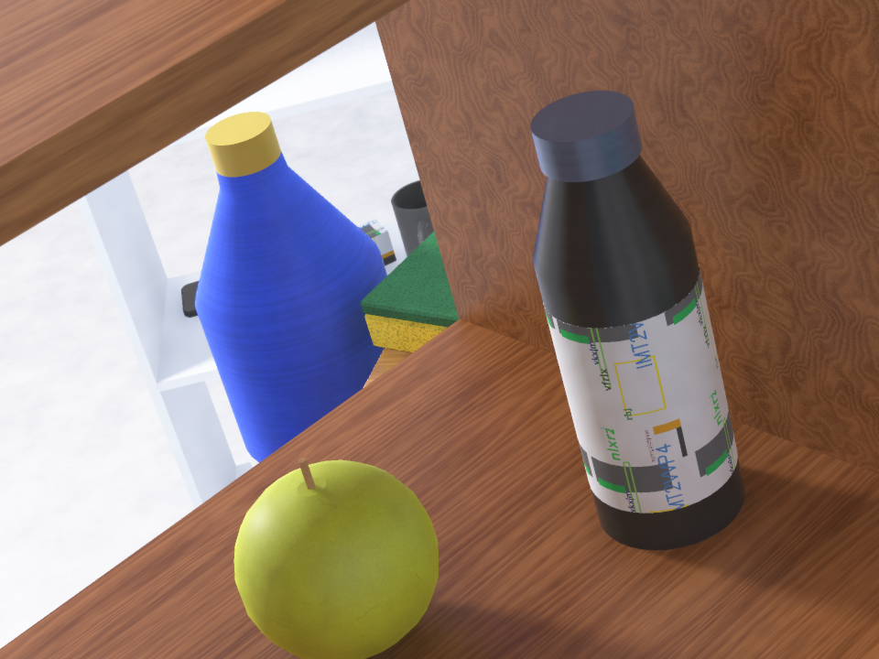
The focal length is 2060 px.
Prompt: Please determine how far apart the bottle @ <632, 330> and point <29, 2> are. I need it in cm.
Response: Around 24.3 centimetres

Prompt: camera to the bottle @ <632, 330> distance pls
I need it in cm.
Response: Around 59.6 centimetres

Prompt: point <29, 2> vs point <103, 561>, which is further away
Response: Point <103, 561>

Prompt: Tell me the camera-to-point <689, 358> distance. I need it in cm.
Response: Around 60.8 centimetres

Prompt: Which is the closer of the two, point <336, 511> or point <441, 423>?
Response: Point <336, 511>

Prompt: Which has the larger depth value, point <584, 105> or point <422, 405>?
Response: Point <422, 405>

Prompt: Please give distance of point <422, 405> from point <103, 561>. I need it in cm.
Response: Around 190.9 centimetres

